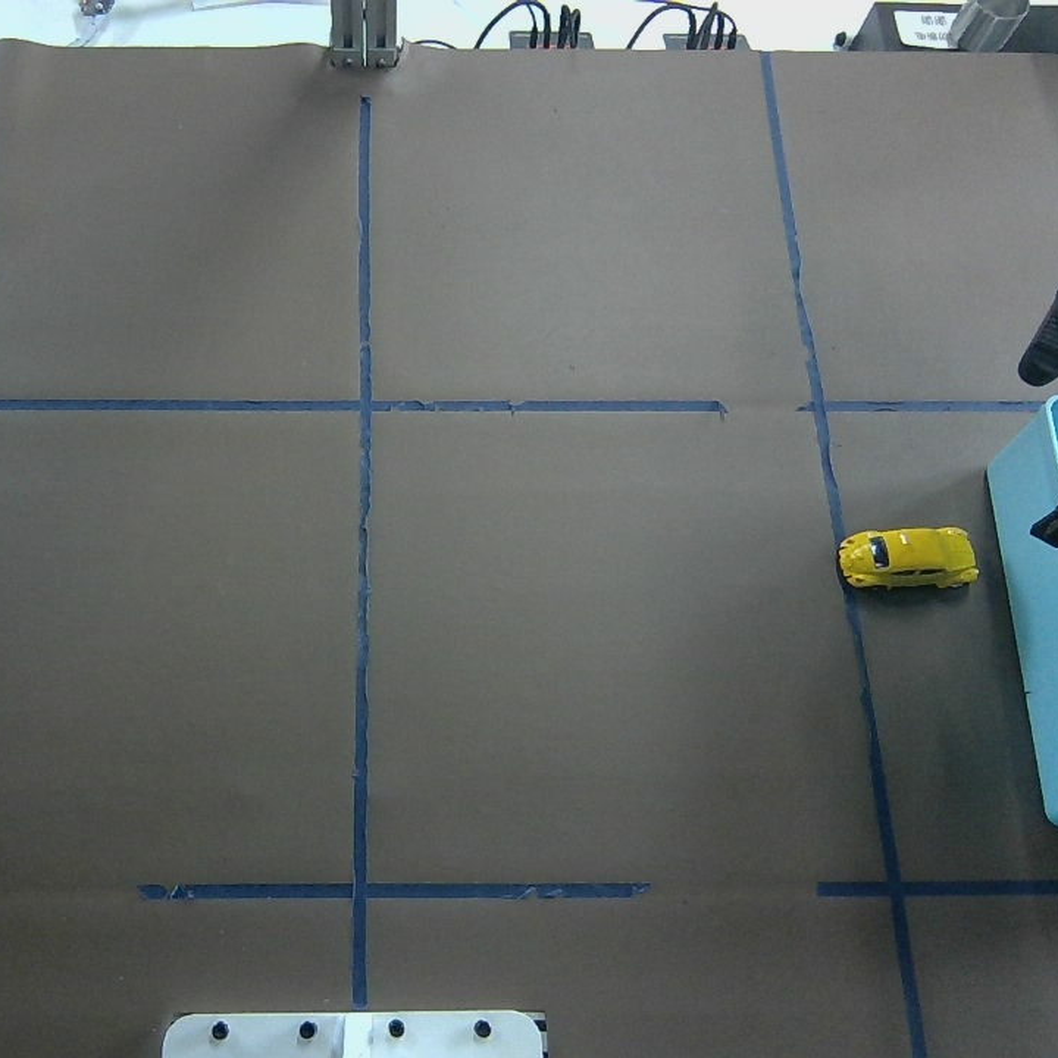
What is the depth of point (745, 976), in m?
0.738
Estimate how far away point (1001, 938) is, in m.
0.751
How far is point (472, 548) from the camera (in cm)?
85.5
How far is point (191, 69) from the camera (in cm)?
102.9
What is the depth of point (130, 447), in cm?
88.9
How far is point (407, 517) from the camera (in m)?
0.861
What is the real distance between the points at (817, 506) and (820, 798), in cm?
24.1
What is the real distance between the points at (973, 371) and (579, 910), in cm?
59.0
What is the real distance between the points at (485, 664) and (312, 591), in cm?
15.3
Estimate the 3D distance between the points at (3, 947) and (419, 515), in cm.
45.2
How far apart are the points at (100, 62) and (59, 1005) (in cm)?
86.2
